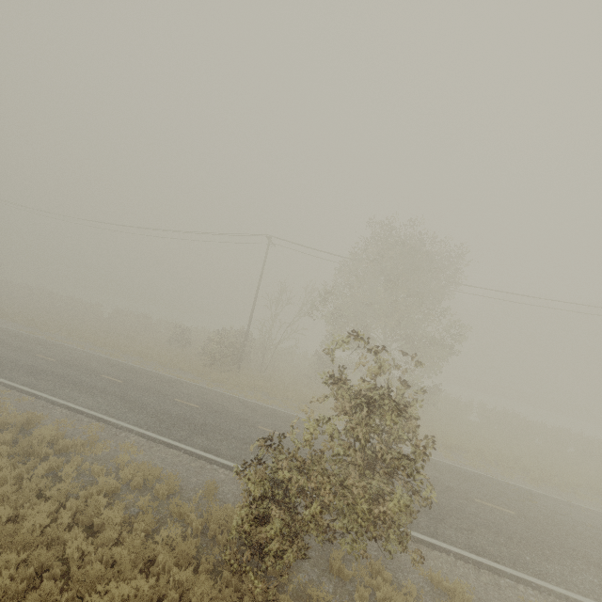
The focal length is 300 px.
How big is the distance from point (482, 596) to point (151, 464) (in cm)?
1079

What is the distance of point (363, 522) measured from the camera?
21.0 feet

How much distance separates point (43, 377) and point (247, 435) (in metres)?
11.2

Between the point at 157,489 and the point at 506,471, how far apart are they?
59.6ft

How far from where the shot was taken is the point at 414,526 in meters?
10.2

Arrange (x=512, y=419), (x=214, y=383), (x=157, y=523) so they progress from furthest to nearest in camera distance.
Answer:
(x=512, y=419) > (x=214, y=383) > (x=157, y=523)

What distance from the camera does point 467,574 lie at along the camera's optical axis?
8.83m

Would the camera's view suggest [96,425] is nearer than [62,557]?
No

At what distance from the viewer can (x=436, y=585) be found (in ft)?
26.6

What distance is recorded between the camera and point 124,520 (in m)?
8.20

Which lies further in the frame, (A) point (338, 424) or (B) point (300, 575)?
(A) point (338, 424)

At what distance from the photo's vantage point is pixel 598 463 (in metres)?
21.0

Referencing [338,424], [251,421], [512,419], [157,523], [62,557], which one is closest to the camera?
[62,557]

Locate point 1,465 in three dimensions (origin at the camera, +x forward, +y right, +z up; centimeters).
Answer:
(876, -872, -478)

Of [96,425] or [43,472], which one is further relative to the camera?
[96,425]

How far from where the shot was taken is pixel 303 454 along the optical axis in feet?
43.7

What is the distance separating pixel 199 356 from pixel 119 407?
12.7 m

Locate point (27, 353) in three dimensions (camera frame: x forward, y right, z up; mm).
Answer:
(18578, -16865, -3222)

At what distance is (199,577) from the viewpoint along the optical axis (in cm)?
712

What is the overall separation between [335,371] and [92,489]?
757 inches

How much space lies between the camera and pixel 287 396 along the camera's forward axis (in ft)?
72.2
